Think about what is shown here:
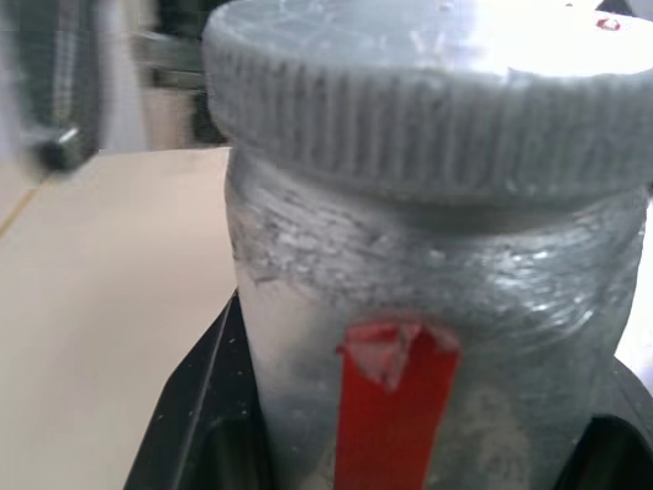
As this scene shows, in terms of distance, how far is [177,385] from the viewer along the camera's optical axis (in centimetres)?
6.3

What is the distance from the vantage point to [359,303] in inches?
2.20

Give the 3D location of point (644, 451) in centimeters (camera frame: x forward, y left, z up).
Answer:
(5.6, -3.8, -2.5)

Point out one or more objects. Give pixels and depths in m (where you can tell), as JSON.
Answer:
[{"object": "red strip", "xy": [390, 427]}, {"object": "jar", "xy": [433, 358], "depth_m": 0.056}]

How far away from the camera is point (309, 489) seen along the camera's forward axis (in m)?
0.06

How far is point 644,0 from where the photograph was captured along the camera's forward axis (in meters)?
0.28

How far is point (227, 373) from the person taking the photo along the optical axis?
64 mm

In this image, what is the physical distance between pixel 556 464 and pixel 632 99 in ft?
0.15

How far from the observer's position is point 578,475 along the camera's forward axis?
62 millimetres

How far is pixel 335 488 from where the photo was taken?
0.06m

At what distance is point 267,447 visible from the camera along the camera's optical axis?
64mm

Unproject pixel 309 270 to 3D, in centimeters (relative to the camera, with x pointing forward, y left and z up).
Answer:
(5.6, 0.2, -0.3)

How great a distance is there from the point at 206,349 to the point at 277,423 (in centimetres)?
1.5
